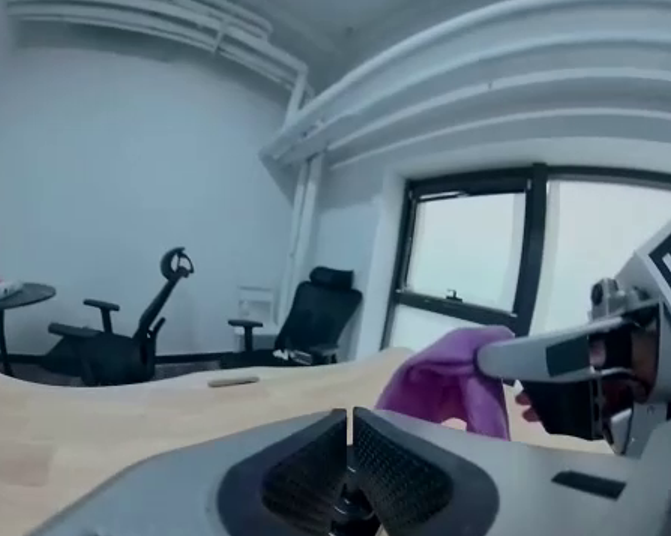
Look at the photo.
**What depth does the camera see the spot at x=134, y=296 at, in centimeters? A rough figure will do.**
141 centimeters.

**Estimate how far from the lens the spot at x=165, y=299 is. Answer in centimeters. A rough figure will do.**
97 centimeters.

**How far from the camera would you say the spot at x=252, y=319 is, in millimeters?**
2036 millimeters.

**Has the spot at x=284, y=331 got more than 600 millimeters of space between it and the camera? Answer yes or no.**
Yes.

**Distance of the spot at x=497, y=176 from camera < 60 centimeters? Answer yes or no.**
No.

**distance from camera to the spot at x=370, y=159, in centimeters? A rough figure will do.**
165 centimeters.

